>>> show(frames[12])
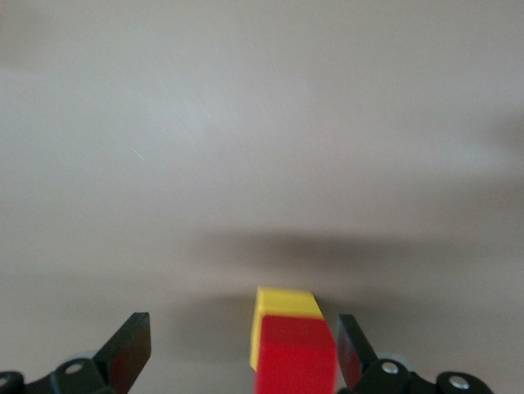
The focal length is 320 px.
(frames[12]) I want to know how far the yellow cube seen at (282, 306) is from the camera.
9.7 in
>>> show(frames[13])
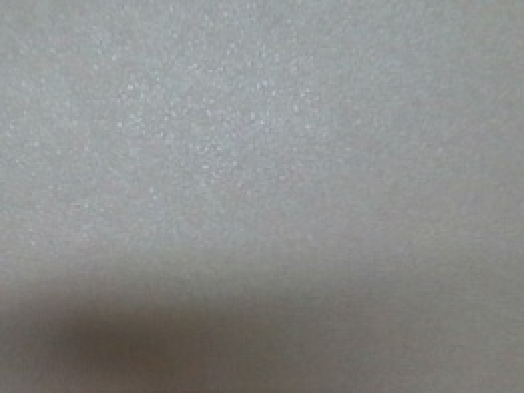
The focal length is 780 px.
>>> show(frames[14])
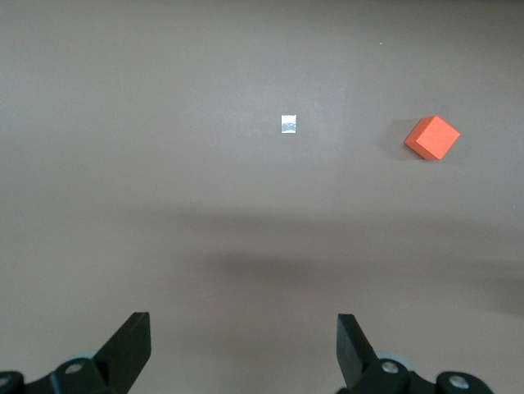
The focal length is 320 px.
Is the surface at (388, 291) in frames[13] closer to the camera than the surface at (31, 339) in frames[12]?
yes
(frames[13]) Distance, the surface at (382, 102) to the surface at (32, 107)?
3.0 in
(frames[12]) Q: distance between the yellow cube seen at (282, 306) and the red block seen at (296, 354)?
2.3 in
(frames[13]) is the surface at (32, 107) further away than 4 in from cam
yes
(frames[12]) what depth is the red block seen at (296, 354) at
7.4 in
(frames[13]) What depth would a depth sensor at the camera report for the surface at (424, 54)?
7.1 in
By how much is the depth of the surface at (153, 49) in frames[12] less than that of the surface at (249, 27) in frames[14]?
9.6 in
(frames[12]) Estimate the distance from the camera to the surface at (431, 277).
11.2 in
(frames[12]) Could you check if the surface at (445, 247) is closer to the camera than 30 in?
yes
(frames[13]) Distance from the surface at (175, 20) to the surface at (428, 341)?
3.6 in
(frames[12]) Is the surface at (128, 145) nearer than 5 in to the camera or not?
no
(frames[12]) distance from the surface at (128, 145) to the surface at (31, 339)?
7.8 in
